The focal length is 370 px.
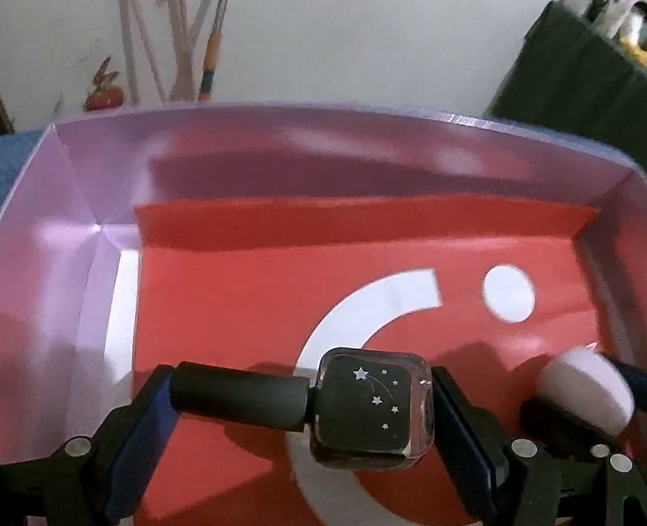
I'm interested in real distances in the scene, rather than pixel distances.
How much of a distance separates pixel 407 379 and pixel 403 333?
5.8cm

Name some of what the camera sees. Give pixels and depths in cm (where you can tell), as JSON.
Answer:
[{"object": "black nail polish bottle", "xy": [372, 412], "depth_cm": 9.6}, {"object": "dark cluttered table", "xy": [603, 87]}, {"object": "case", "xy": [589, 388], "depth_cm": 12.4}, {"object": "pink-walled box", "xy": [19, 310], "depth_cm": 9.8}]

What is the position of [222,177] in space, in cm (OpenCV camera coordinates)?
(-4.2, -3.7, 15.0)

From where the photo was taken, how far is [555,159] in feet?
0.524

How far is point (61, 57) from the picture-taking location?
80.6cm

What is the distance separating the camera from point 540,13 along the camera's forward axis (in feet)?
2.918

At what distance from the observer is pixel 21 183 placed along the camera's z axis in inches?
3.71

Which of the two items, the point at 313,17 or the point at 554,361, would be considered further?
the point at 313,17

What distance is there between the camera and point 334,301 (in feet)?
0.530

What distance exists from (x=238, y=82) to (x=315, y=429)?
115.2 centimetres

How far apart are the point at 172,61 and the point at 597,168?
1.119 metres

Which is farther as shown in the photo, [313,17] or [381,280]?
[313,17]

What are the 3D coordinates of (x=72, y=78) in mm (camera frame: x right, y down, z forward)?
(-787, -602, 881)

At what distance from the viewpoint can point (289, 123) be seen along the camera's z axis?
0.135m

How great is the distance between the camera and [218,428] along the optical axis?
12.6 centimetres

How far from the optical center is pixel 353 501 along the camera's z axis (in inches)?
4.62

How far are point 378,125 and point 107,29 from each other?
1106 mm

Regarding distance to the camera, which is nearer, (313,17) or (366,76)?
(313,17)
